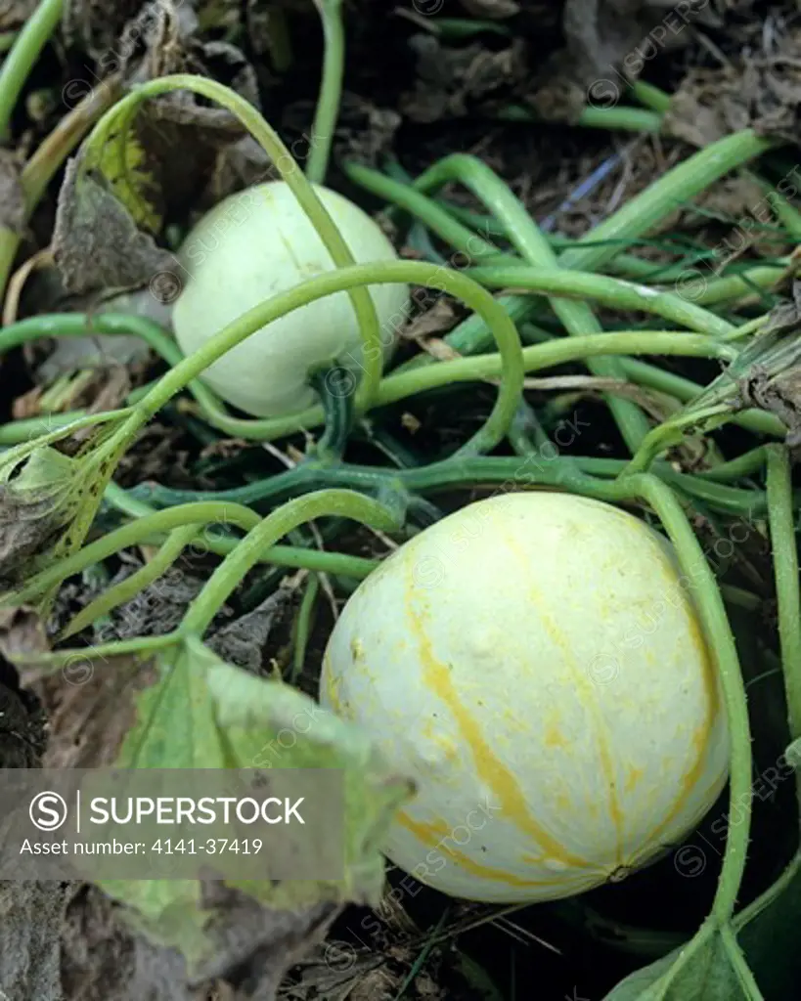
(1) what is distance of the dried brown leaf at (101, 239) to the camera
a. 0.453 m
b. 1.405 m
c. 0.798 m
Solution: c
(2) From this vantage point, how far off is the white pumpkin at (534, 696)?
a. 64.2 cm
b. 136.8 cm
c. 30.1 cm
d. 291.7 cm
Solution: a
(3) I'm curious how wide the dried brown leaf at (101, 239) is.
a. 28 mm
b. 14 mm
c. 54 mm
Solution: c
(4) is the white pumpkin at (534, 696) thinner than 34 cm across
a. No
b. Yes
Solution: b
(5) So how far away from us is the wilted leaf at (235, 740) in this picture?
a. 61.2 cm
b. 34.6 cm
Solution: a
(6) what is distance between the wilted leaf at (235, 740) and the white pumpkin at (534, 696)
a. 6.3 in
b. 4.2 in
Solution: b
